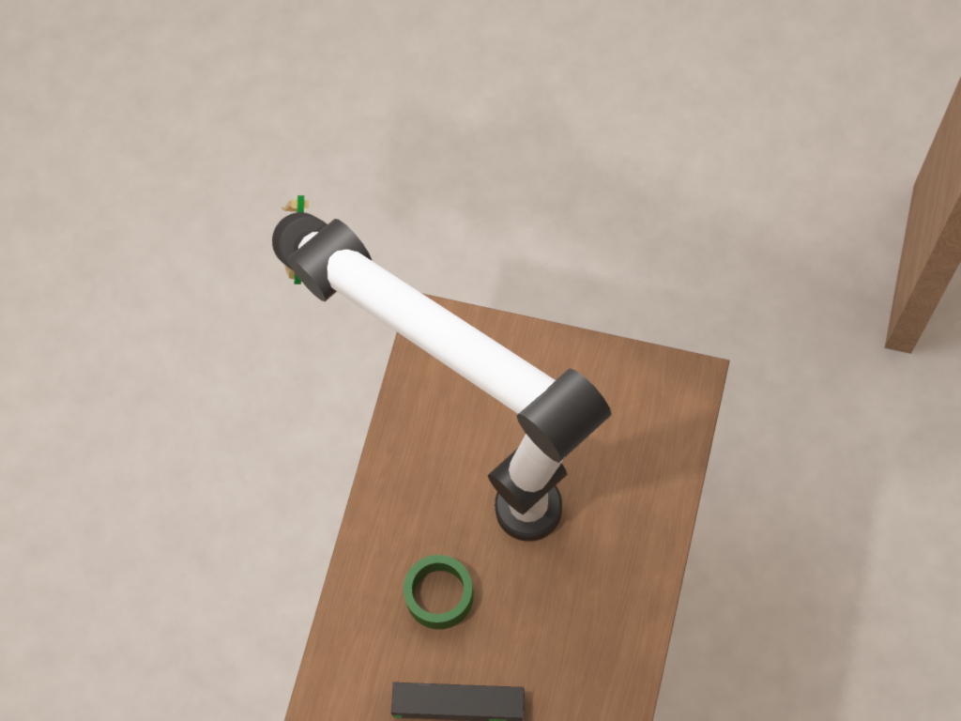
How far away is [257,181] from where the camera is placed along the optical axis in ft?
11.889

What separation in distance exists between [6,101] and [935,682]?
2.270 metres

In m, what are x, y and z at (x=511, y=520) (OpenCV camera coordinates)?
(0.045, 0.237, 2.537)

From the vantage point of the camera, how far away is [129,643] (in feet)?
10.733

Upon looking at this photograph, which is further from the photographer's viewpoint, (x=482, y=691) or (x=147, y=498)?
(x=147, y=498)

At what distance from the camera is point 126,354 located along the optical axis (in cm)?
349.0

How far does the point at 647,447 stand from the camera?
2.607m

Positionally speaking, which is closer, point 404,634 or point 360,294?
point 360,294

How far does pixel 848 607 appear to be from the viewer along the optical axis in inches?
127.77

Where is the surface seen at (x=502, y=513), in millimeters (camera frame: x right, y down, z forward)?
(33, 228, 2541)

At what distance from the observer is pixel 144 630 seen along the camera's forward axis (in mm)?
3280

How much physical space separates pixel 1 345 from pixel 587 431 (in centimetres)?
186.5

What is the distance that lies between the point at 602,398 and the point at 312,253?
48.0cm

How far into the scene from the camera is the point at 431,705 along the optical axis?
2438 mm

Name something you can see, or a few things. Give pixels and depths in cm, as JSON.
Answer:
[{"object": "box", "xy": [457, 701], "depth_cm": 243.9}]

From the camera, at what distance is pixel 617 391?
8.667ft

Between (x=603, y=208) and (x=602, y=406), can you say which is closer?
(x=602, y=406)

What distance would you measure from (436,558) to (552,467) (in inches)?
14.68
